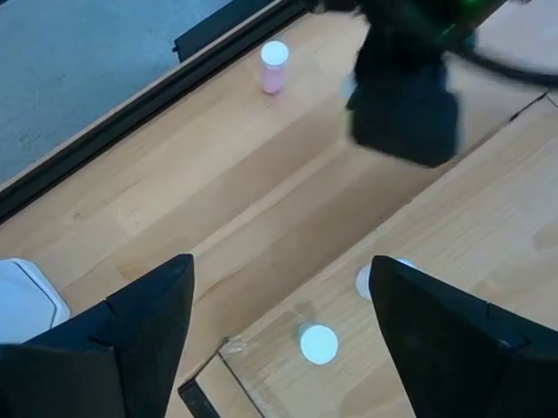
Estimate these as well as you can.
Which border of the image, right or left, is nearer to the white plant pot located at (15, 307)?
left
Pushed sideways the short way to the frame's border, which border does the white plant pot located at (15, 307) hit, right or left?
left
